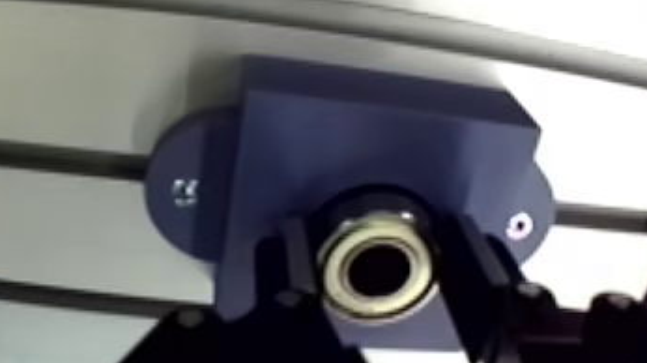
the dark blue housing near x=371, y=137 observed depth - 17.1 cm
distance from the dark blue housing near x=371, y=137 to point x=311, y=42 - 3.2 cm
3D dist point x=315, y=122 to point x=520, y=214 - 7.5 cm
point x=604, y=15 / point x=154, y=4 distance - 12.3 cm
point x=154, y=4 observed depth - 17.8 cm
